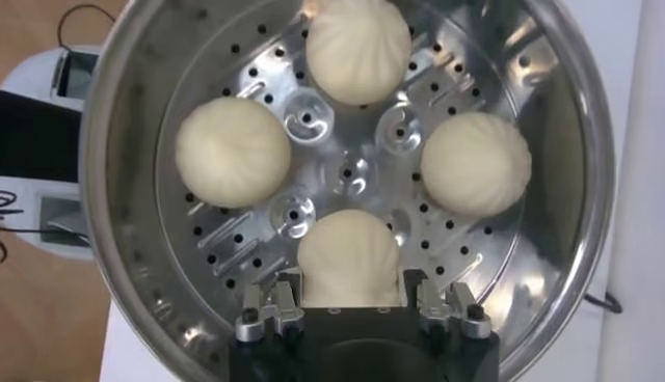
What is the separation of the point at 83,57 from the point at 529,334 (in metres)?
1.15

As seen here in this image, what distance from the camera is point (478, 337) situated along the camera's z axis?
0.14 meters

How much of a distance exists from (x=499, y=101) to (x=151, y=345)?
0.892ft

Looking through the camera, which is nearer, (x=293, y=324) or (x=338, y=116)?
(x=293, y=324)

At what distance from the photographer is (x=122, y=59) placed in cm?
18.8

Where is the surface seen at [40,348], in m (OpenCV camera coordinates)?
(-0.956, 0.488, 1.098)

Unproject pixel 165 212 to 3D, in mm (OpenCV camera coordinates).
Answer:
(-124, 11, 248)

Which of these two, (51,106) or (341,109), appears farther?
(51,106)

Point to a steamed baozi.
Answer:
[348,260]

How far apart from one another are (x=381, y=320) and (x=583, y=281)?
0.412 feet

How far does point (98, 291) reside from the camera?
1.11 metres

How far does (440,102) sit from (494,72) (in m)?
0.04

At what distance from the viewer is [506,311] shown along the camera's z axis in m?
0.23

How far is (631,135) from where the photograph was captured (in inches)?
16.47

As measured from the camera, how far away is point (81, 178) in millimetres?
183

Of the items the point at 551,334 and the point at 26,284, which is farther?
the point at 26,284

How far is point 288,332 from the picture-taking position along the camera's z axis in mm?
147

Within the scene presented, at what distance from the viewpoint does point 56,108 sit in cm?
72.4
